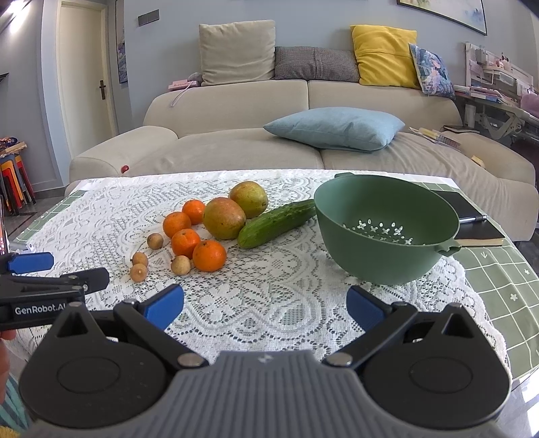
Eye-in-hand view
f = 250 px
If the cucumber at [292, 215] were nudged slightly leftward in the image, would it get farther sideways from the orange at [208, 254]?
no
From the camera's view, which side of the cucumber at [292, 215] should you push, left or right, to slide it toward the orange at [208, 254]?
right
